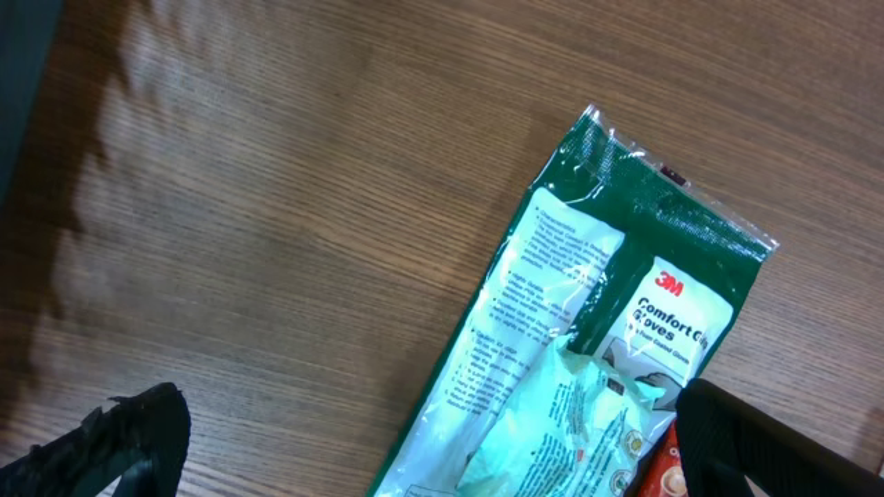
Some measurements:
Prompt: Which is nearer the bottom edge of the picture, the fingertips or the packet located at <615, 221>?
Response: The fingertips

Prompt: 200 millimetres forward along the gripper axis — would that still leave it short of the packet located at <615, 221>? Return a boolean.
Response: False

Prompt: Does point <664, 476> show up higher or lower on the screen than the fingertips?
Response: Lower

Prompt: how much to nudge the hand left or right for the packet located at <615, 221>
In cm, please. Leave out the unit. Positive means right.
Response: +8.8

